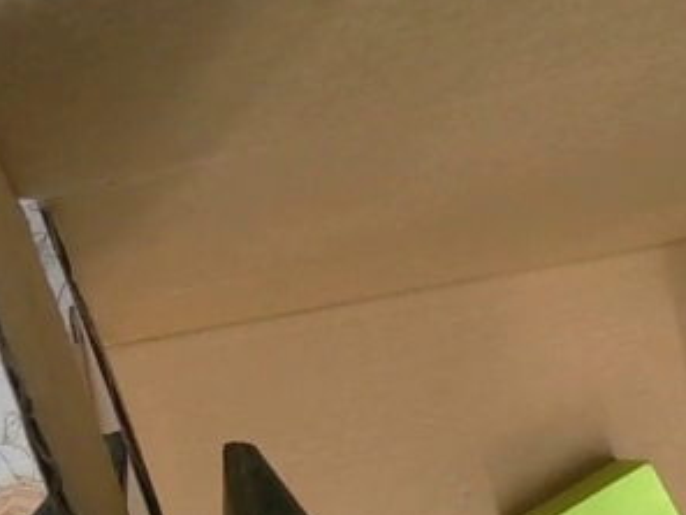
the spot at (70, 66) depth estimate ... 9 cm.
the spot at (147, 100) depth (from camera) ... 11 cm.
distance the spot at (239, 393) to the spot at (70, 66) ... 27 cm.
the spot at (575, 502) depth ... 36 cm.
the spot at (1, 374) depth ... 34 cm.
the spot at (344, 511) depth (from camera) ... 36 cm.
depth reading for the spot at (239, 393) ... 35 cm.
